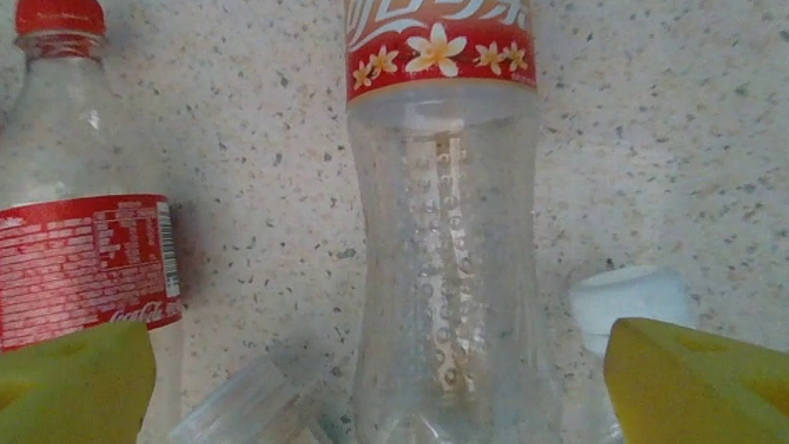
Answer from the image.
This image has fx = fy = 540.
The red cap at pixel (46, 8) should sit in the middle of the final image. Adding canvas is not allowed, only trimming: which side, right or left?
Right

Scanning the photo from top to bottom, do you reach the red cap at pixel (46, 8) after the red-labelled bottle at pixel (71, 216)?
No

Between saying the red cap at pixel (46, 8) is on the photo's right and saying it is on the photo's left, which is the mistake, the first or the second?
The first

